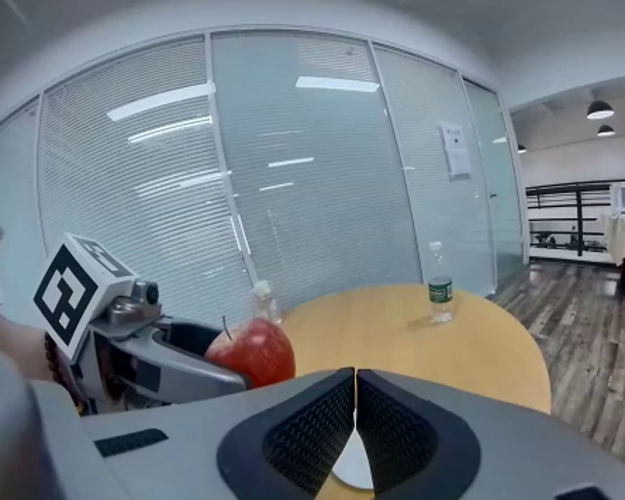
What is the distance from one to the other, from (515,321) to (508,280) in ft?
7.437

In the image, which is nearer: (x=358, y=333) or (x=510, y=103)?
(x=358, y=333)

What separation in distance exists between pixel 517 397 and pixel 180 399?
1.494 ft

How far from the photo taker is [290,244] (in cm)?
113.4

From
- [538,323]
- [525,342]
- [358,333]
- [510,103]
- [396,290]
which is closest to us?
[525,342]

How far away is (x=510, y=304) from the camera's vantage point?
1415 millimetres

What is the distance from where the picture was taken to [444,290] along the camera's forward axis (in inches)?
18.90

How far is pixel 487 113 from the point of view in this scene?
1658 mm

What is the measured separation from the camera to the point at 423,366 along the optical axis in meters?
0.379

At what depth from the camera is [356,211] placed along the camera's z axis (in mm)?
1235

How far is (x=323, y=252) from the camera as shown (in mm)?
1187

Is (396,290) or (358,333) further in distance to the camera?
(396,290)

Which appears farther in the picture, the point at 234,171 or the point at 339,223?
the point at 339,223

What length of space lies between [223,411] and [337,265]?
1169 mm

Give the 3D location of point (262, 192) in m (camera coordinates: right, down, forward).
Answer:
(-0.258, -0.293, 1.084)

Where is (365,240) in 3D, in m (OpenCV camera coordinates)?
(0.317, -0.062, 1.258)

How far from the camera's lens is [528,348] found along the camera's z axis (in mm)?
277

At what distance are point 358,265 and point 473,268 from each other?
49.75 inches

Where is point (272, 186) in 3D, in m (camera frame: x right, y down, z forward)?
(-0.211, -0.325, 1.096)

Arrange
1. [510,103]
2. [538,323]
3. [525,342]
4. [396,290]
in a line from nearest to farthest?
[525,342]
[396,290]
[538,323]
[510,103]

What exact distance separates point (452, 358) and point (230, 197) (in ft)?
3.596

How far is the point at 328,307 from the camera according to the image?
2.883 ft

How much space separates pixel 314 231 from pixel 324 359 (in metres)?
0.750
